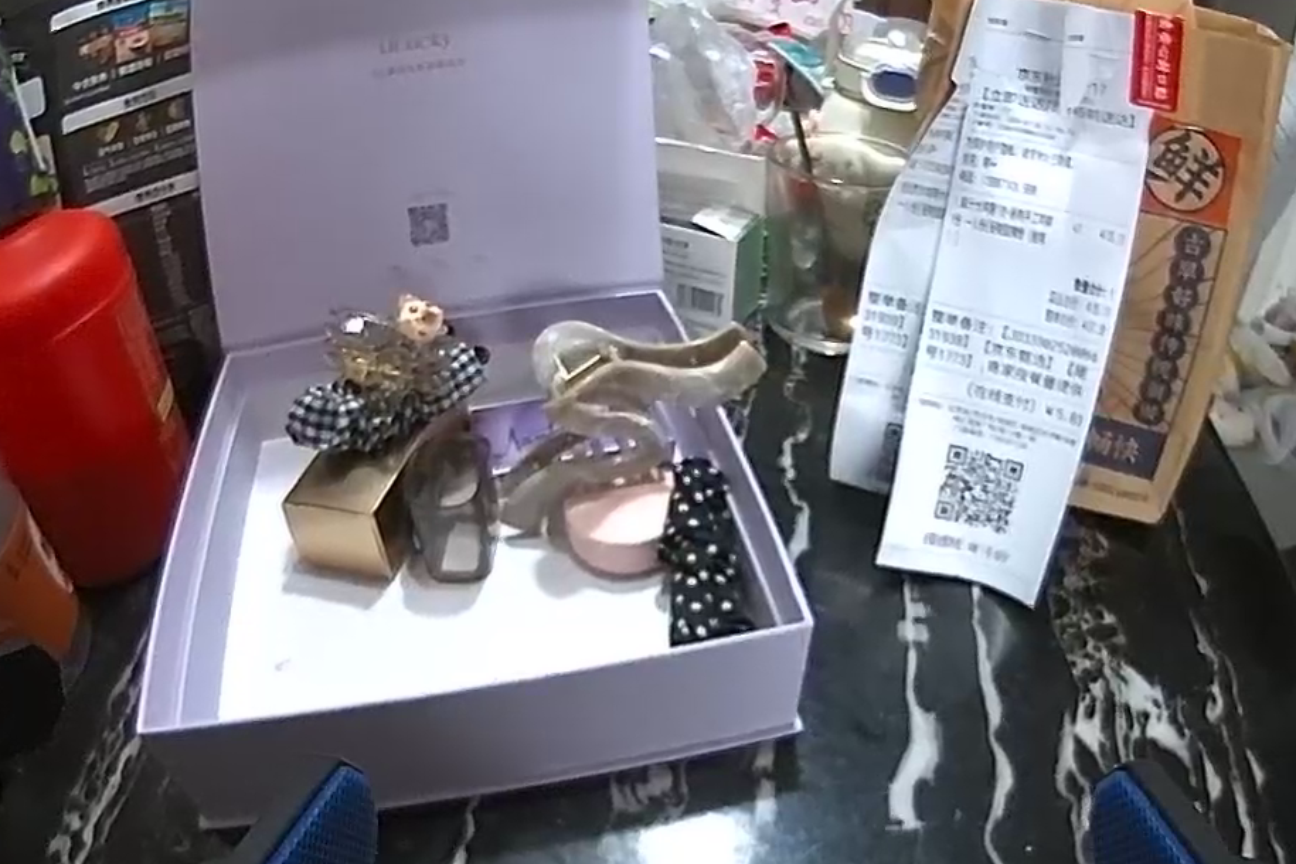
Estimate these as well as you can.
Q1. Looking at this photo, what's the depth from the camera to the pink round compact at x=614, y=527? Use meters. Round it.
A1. 0.34 meters

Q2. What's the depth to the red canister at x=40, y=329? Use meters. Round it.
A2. 0.25 meters

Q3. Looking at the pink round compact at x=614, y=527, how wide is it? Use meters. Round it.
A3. 0.04 meters

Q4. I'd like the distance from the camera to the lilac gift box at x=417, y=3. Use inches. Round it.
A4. 13 inches

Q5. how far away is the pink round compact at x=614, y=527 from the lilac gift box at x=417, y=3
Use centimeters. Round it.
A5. 26 centimeters

